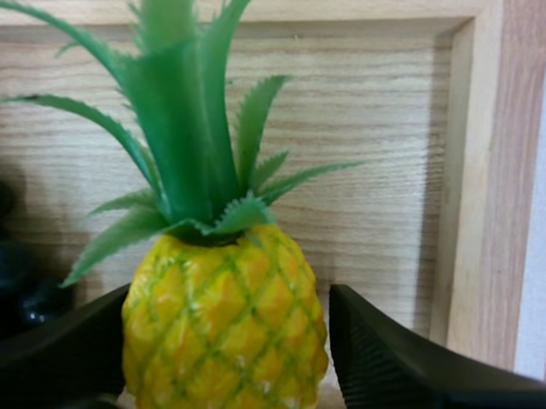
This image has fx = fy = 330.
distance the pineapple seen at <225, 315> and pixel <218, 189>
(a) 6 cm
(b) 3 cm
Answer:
(b)
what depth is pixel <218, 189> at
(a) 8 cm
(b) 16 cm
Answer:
(a)
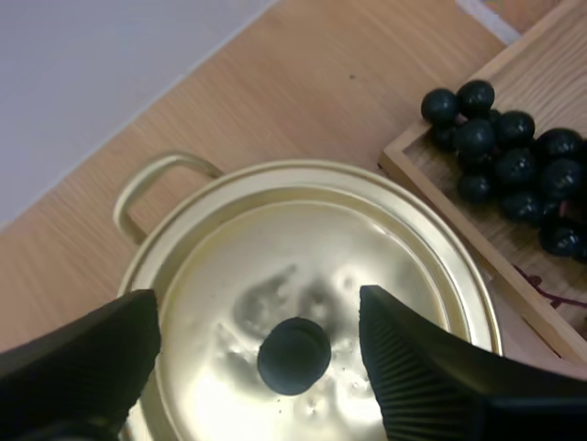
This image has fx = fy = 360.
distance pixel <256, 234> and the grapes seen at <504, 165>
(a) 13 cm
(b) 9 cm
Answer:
(a)
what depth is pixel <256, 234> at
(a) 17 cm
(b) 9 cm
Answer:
(a)
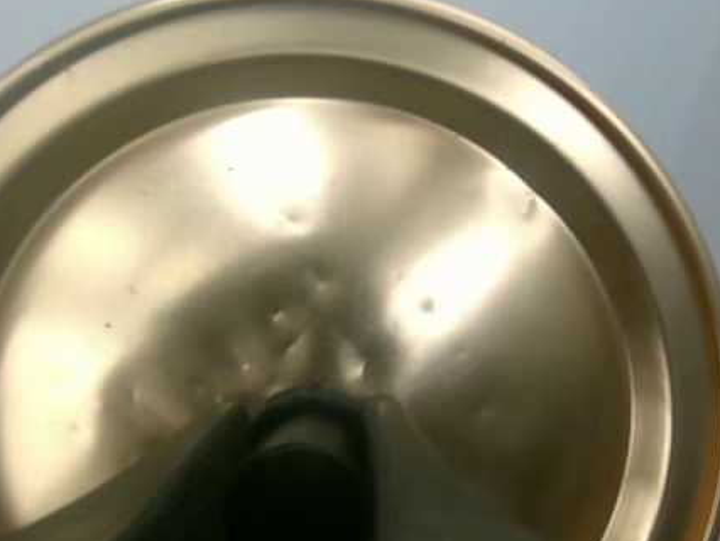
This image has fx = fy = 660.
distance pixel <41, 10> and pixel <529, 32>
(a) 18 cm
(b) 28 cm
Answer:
(b)
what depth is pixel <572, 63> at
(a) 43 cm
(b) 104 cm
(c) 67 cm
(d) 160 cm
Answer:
(a)
